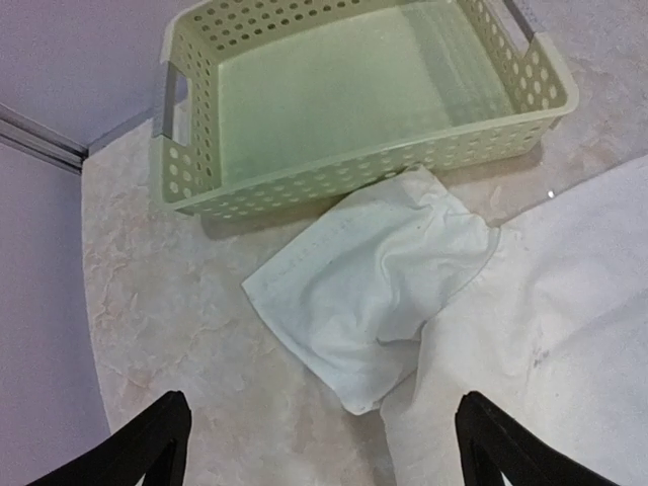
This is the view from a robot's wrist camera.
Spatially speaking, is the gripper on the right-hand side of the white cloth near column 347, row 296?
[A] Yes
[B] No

[B]

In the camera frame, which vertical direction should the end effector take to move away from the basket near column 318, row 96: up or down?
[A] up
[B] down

[B]

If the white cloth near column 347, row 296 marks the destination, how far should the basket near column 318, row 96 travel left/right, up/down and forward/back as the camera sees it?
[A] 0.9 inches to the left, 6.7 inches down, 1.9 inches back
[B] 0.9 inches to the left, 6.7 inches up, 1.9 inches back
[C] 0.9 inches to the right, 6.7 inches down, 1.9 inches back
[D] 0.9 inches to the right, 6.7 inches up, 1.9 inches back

[C]

